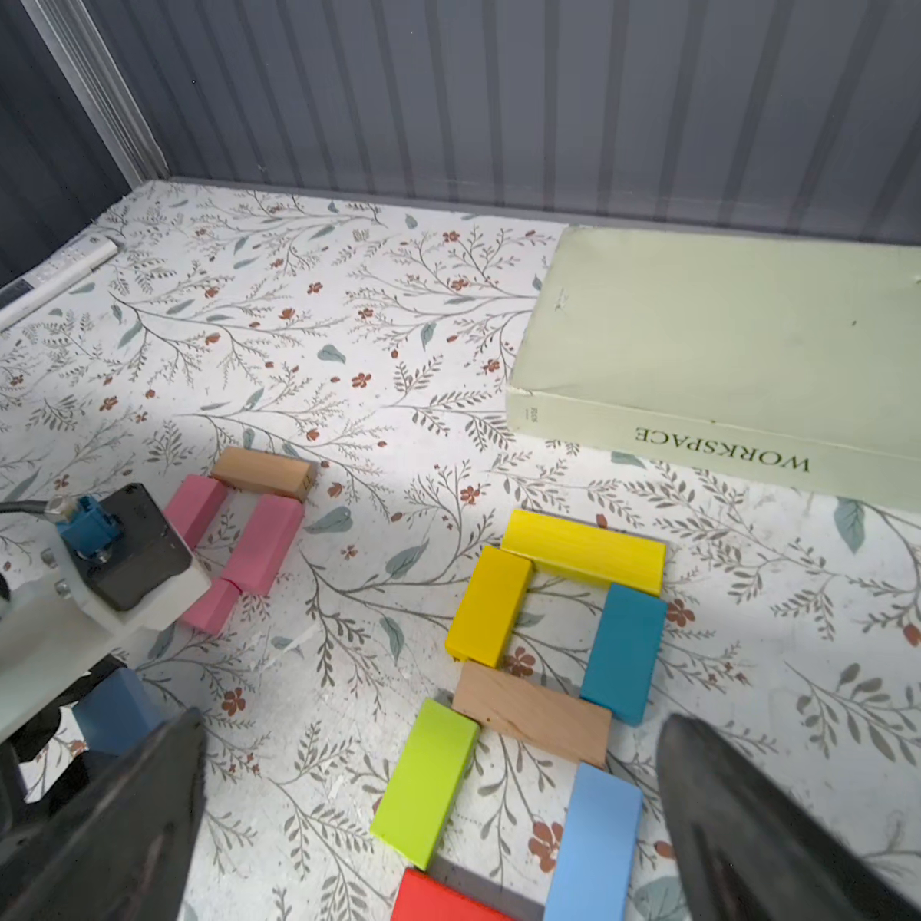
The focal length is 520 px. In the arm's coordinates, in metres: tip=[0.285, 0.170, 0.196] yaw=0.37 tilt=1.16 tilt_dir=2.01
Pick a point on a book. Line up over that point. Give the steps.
Book: pixel (761, 358)
Where the gripper would land: (499, 847)
Error right in the picture ≈ 0.181 m
Error up in the picture ≈ 0.229 m
Picture right, in the arm's axes = (cos(yaw), sin(yaw)) = (cos(0.37), sin(0.37)) = (0.932, 0.362)
Picture up, in the arm's axes = (-sin(yaw), cos(yaw)) = (-0.362, 0.932)
Move = error right * picture right + error up * picture up = 0.181 * (0.932, 0.362) + 0.229 * (-0.362, 0.932) = (0.086, 0.279) m
Target = tip + move = (0.285, 0.170) + (0.086, 0.279) = (0.371, 0.449) m
Length of the move = sqrt(0.086^2 + 0.279^2) = 0.292 m
Lined up before the move (within 0.02 m)? 0.292 >= 0.02, so no
